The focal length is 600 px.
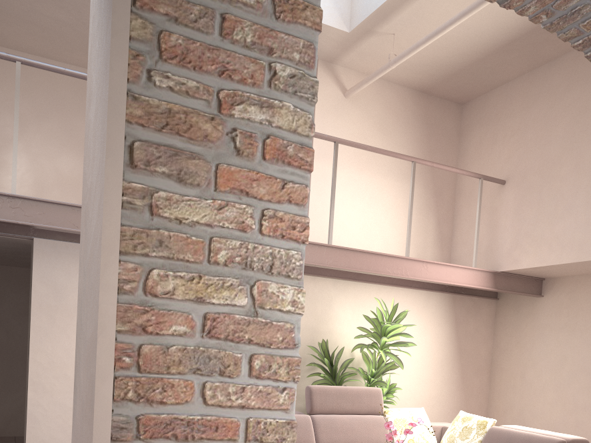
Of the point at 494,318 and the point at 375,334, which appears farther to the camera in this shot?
the point at 494,318

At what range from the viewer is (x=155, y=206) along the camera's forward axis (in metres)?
1.28

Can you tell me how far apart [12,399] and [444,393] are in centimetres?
516

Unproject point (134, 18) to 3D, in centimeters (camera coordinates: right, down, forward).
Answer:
(-31, -38, 133)

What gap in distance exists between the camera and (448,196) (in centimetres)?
740

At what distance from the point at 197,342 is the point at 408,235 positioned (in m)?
4.99

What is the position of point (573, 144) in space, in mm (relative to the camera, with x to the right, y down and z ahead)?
(2625, -708, 6003)

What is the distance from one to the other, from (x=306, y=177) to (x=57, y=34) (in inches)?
242

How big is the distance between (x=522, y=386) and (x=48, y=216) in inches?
207

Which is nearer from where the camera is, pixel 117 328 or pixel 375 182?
pixel 117 328

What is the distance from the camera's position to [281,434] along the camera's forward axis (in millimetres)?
1308

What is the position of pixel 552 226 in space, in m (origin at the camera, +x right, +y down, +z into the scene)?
(2.50, 0.05, 6.00)

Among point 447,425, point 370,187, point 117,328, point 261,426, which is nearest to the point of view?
point 117,328

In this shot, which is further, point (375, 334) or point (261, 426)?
point (375, 334)

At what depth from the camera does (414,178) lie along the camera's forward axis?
6.20m

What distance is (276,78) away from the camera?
56.9 inches

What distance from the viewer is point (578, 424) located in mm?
5924

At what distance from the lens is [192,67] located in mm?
1367

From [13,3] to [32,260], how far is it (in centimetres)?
262

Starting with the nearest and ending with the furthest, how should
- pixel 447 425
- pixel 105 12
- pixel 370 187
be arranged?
1. pixel 105 12
2. pixel 447 425
3. pixel 370 187

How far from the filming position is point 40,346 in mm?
4960

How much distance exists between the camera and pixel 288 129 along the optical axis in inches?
56.8

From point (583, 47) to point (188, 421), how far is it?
2.07m
